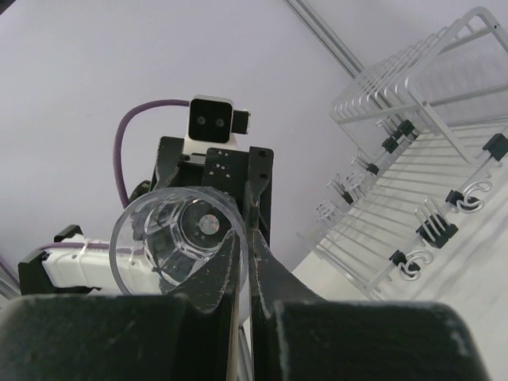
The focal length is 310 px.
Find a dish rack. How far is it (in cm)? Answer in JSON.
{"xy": [398, 206], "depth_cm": 65.9}
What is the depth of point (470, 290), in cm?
39.9
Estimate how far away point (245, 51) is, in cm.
79.3
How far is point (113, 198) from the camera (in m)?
0.781
